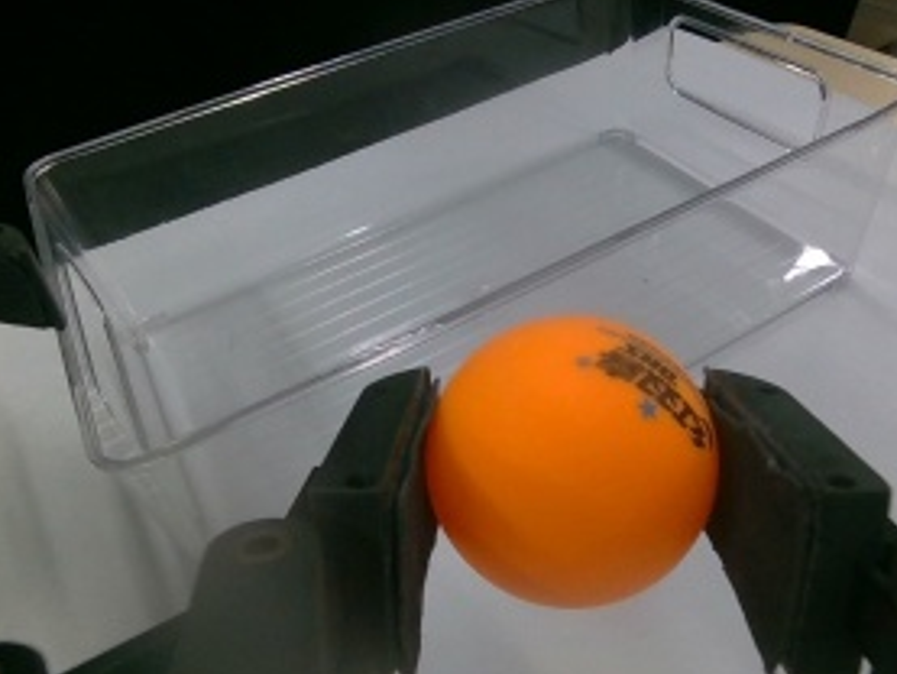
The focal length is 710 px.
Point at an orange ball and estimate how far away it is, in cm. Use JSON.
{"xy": [568, 439], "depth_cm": 7.9}
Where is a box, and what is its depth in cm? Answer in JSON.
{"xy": [607, 153], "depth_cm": 34.9}
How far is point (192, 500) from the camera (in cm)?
15.7
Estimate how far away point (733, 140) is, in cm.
30.0
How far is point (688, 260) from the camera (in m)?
0.201
